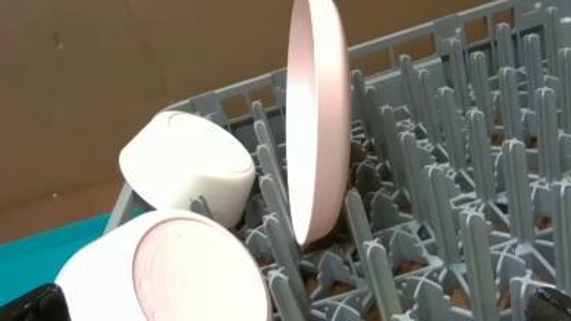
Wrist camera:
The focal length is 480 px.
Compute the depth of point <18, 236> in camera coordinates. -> Point <18, 236> is at a depth of 600 millimeters.
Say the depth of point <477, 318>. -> Point <477, 318> lies at roughly 282 millimeters from the camera.
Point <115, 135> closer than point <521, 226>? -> no
